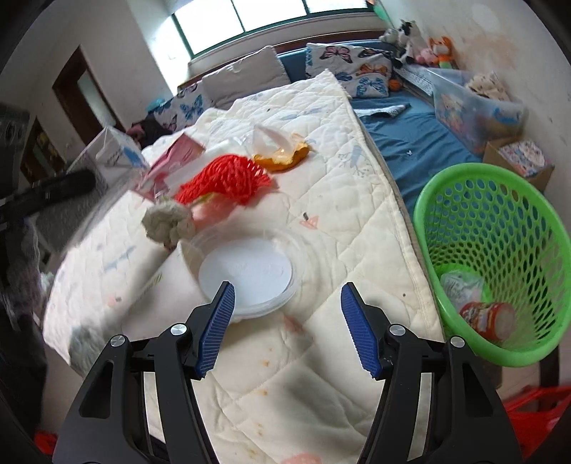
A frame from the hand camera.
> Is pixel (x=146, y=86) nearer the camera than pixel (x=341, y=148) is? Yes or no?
No
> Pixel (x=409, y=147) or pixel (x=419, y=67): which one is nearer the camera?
pixel (x=409, y=147)
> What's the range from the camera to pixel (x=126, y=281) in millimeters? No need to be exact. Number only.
229
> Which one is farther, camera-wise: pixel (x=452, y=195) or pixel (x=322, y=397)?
pixel (x=452, y=195)
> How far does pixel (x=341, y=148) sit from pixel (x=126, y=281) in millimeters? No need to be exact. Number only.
331
